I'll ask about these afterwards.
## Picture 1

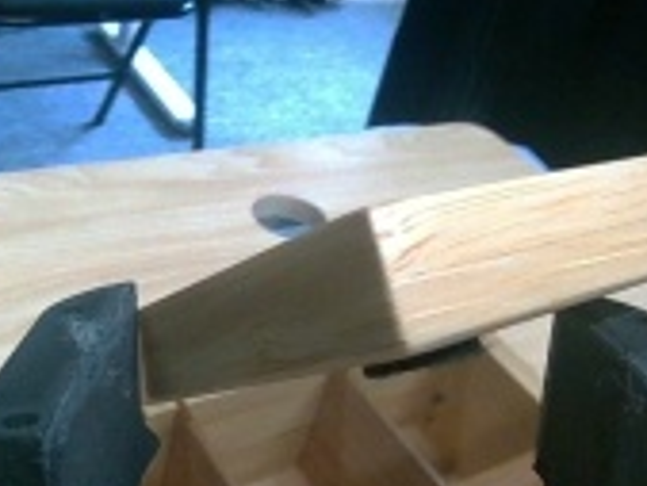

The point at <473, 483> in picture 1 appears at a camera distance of 0.288 m.
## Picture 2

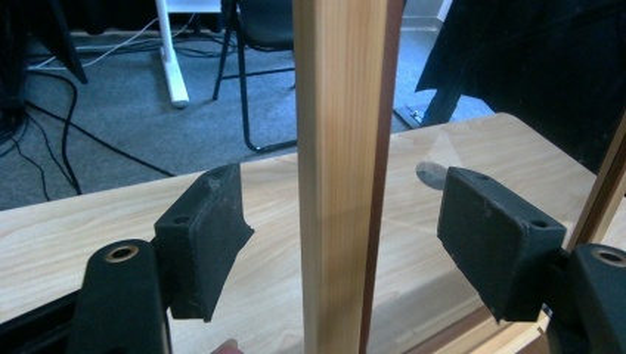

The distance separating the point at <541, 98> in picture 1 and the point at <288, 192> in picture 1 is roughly 1.160 m.
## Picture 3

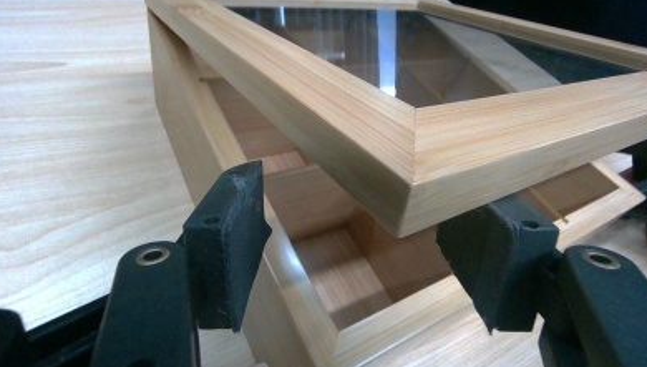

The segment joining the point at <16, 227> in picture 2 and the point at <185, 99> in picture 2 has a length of 1.148 m.
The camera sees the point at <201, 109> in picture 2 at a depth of 1.350 m.
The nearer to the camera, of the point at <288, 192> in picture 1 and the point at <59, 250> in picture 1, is the point at <59, 250> in picture 1.
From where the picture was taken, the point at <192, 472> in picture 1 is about 0.281 m away.
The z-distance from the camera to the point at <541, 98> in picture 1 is 1.611 m.
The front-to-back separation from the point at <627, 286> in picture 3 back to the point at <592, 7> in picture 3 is 0.985 m.
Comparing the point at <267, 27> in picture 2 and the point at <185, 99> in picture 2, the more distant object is the point at <185, 99> in picture 2.
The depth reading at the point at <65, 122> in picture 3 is 0.235 m.
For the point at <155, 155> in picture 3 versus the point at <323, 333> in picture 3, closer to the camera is the point at <323, 333> in picture 3.
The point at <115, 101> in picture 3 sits 0.257 m from the camera.
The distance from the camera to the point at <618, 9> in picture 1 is 1.518 m.
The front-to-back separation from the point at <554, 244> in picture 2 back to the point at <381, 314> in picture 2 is 0.193 m.
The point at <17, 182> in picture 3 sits 0.199 m from the camera.
